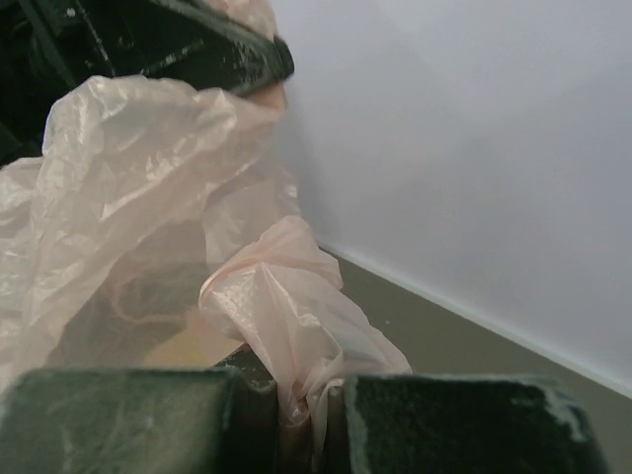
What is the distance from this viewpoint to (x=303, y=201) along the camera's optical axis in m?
1.065

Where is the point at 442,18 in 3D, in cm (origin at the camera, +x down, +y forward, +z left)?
(-37.1, 64.1, -21.2)

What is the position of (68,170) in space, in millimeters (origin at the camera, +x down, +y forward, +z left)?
(-23, 125, 81)

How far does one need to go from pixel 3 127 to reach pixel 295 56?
737 mm

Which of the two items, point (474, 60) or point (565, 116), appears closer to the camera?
point (565, 116)

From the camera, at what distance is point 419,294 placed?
2.936ft

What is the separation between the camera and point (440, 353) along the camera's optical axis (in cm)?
75.7

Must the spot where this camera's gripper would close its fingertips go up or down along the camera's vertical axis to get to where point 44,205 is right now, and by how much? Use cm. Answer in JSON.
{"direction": "up", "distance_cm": 3.1}

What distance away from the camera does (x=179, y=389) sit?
32mm

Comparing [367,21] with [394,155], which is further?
[394,155]

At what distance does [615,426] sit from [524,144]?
0.492m

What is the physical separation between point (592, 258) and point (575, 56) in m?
0.327

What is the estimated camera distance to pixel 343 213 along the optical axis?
989mm

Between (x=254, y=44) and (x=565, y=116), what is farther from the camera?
(x=565, y=116)

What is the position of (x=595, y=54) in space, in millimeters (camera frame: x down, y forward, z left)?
(-259, 535, -391)

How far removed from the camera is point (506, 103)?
635 millimetres

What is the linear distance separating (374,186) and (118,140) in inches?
31.05

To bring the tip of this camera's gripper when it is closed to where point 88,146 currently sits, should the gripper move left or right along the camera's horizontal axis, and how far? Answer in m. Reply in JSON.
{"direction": "left", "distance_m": 0.070}

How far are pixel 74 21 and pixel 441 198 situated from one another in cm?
72.5

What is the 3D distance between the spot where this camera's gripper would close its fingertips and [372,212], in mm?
792

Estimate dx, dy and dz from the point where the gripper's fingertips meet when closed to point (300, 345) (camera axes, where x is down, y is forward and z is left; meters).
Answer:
(0.004, -0.061, 0.000)

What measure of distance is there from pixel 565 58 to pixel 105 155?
2.152 feet

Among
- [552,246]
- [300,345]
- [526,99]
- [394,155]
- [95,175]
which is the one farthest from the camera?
[394,155]

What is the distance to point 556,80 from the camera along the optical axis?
57.7 centimetres

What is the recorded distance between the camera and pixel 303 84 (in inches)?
34.94

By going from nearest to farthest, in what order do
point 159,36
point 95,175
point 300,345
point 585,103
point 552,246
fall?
point 300,345 < point 95,175 < point 159,36 < point 585,103 < point 552,246

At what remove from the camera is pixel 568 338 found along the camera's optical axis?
743mm
